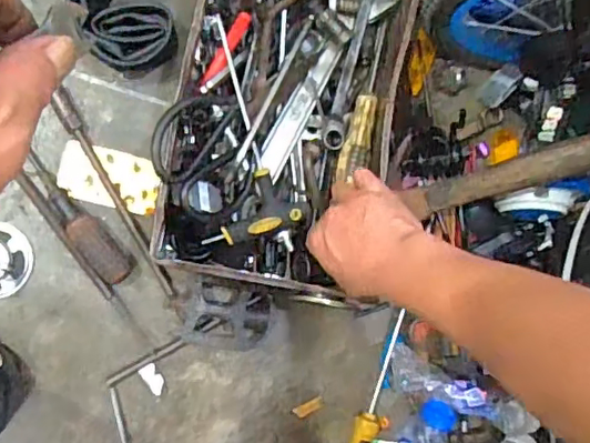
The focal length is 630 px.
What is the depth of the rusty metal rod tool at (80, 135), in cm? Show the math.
Opposite edges: (56, 91), (168, 298)
Real size across the view ≈ 24.1 cm
Size in the image = √((168 - 56)² + (298 - 91)²) = 235 px
Depth = focal length × real size / size in the image = 630 × 24.1 / 235 = 64.6 cm
